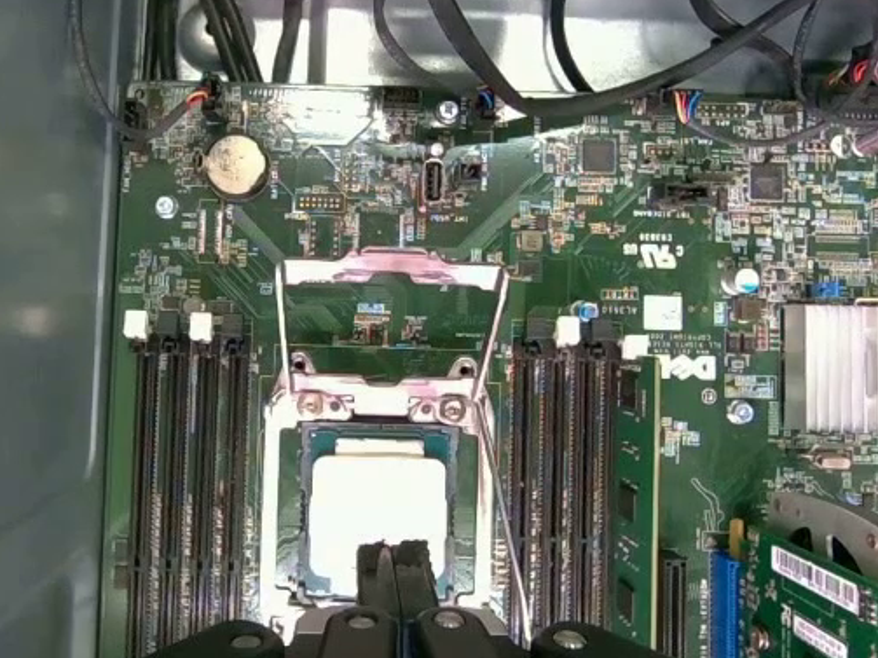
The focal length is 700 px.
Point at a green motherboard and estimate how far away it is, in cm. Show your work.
Pixel: (655, 246)
Edge pixels: (111, 376), (785, 392)
Span in the image = √((785 − 111)² + (392 − 376)²) = 674 px
Physical span ≈ 22.6 cm
Distance from the camera = focal length × physical span / span in the image = 700 × 22.6 / 674 = 23.5 cm
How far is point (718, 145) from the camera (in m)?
0.236
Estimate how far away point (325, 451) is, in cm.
22.4
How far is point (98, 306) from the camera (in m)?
0.225
